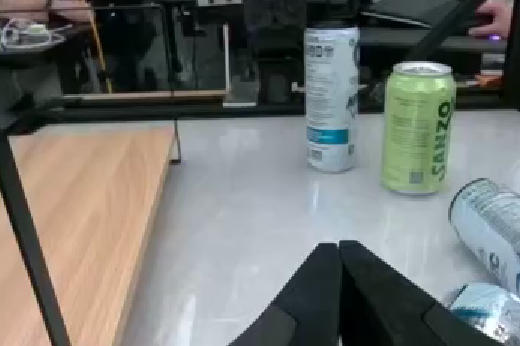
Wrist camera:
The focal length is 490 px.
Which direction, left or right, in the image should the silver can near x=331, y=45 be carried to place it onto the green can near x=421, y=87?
right
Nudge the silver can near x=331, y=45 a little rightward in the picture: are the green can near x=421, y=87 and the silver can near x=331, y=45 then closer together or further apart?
closer together
